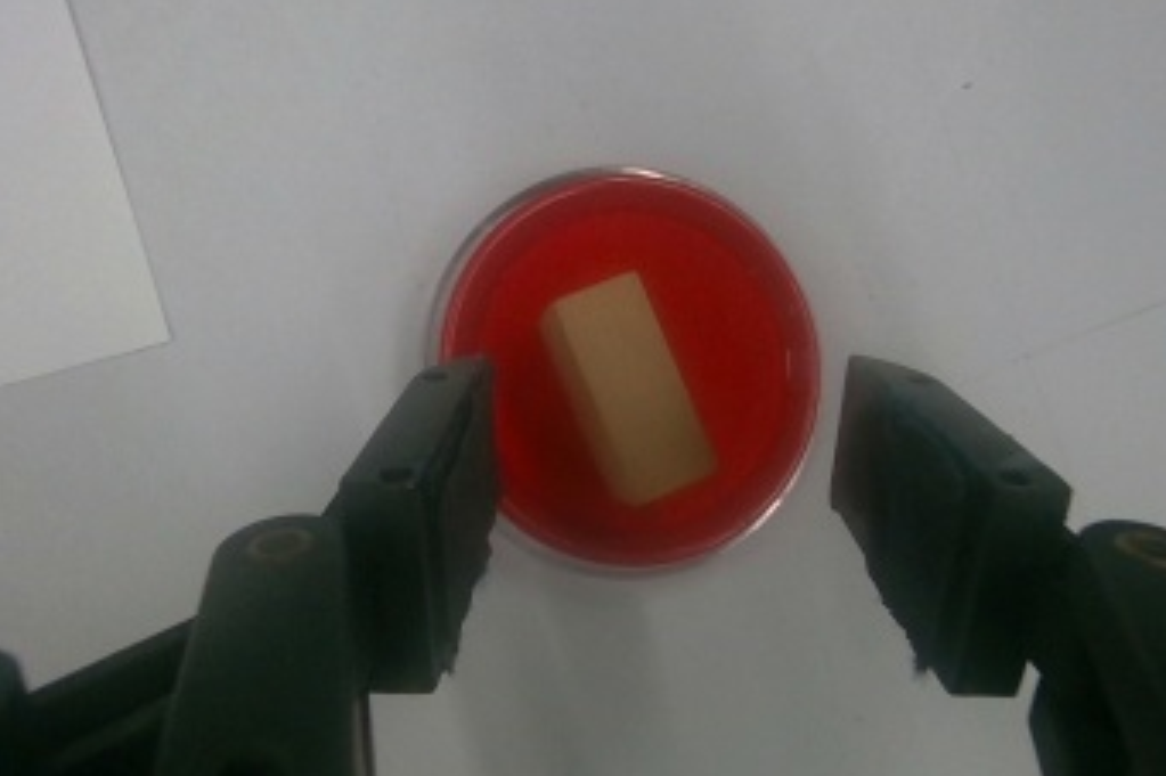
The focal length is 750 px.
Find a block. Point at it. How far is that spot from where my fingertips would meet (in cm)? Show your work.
Where the fingertips would meet: pixel (666, 436), depth ≈ 11.2 cm
Block: pixel (627, 388), depth ≈ 11.9 cm
Forward = object depth - fingertip depth = 11.9 - 11.2 = 0.7 cm
Right of the fingertips ≈ -0.6 cm
Down from the fingertips ≈ -0.7 cm
Distance = √(forward² + right² + down²) = √(0.7² + (-0.6)² + (-0.7)²) = 1.2 cm
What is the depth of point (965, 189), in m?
0.181
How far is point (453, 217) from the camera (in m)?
0.152
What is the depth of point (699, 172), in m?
0.165
